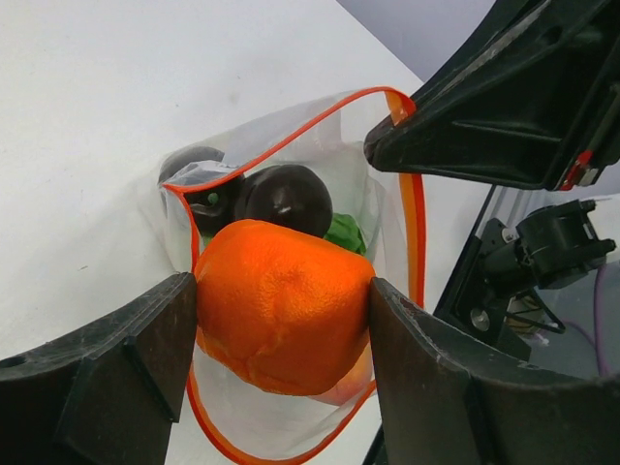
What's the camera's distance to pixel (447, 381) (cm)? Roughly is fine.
Estimated at 7 centimetres.
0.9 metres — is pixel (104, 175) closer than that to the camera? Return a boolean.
true
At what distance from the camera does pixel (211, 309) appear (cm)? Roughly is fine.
It's 14 centimetres away.
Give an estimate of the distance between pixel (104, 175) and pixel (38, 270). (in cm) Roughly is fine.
That's roughly 11 centimetres.
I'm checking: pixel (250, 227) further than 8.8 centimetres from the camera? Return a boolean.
true
